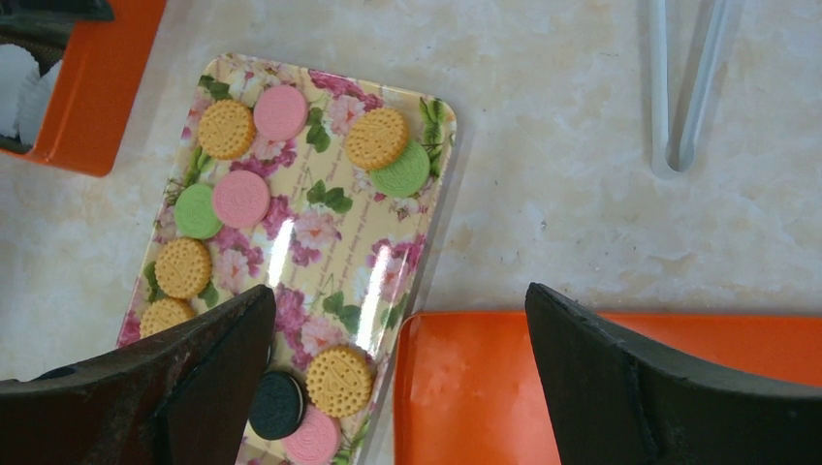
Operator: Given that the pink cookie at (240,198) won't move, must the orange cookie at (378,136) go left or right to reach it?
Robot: left
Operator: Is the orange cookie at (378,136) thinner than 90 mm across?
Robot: yes
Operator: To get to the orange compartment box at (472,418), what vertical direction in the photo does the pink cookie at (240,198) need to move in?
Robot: down
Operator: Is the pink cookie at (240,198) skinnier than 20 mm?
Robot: no
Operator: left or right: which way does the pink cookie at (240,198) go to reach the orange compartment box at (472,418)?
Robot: right
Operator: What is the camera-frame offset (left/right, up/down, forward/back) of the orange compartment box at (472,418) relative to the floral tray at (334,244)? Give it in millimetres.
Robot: right: 99 mm, then down: 119 mm, then back: 29 mm
